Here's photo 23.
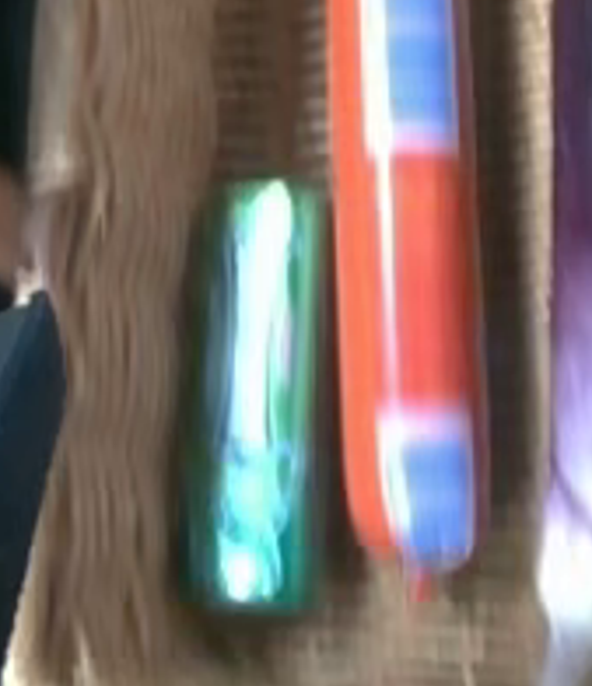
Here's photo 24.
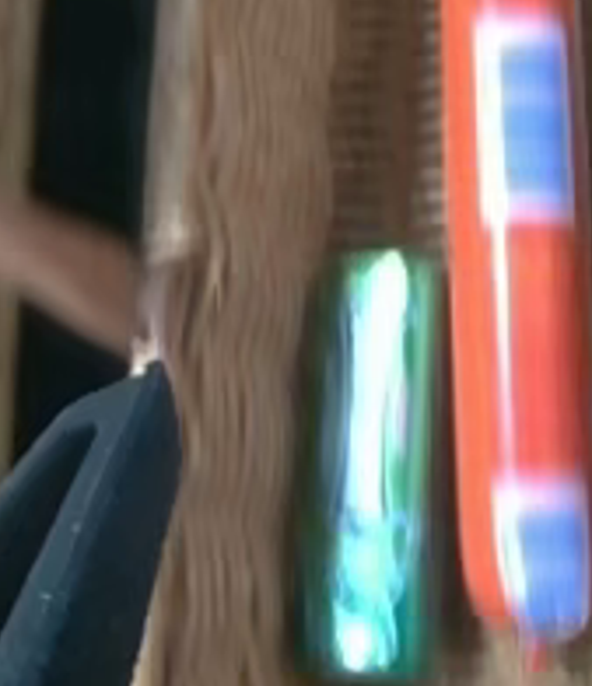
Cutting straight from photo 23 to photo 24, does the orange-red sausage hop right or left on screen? right
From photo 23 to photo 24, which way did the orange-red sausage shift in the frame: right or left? right
